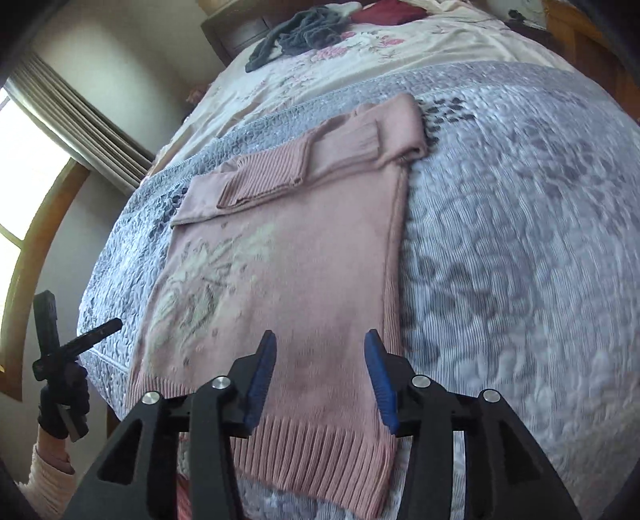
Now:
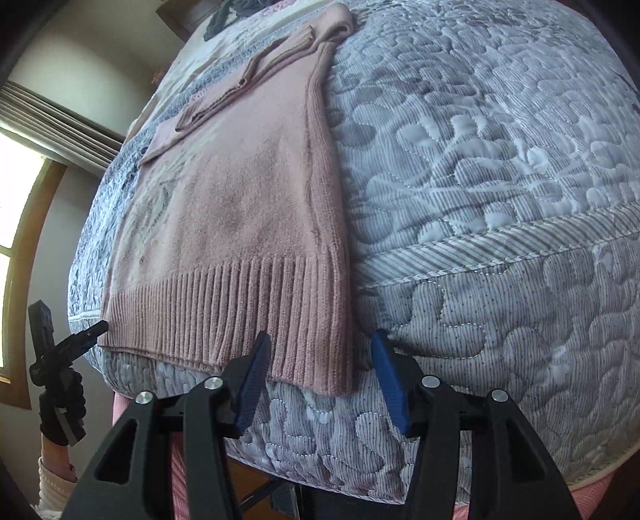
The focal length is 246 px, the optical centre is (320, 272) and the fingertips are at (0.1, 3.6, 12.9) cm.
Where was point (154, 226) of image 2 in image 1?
[198, 329]
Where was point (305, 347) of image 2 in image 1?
[353, 494]
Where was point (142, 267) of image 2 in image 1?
[186, 369]
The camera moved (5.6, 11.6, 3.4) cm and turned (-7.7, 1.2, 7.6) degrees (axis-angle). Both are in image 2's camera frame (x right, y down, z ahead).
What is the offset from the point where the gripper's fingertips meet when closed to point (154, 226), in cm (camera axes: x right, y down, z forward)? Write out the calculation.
In image 1: (198, 329)
Lens distortion: too large to triangulate
Depth by eye ≈ 26.1 cm
Right of the camera ≈ -21.4 cm
Down from the camera ≈ -6.0 cm
Offset = (right, down, depth) - fingertips = (-21.4, -6.0, 26.1) - (0.1, 3.6, 12.9) = (-21.5, -9.6, 13.2) cm
Between the fingers? no
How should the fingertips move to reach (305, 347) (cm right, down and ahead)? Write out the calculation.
In image 1: (353, 494)
Lens distortion: too large to triangulate
Depth by eye ≈ 12.9 cm
Right of the camera = (x - centre x) * depth / focal length = (305 - 320) * 12.9 / 246 = -0.8 cm
Down from the camera = (y - centre y) * depth / focal length = (347 - 272) * 12.9 / 246 = 3.9 cm
Offset = (right, down, depth) - fingertips = (-0.8, 3.9, 12.9) - (0.1, 3.6, 12.9) = (-0.9, 0.3, 0.0) cm
Between the fingers? yes
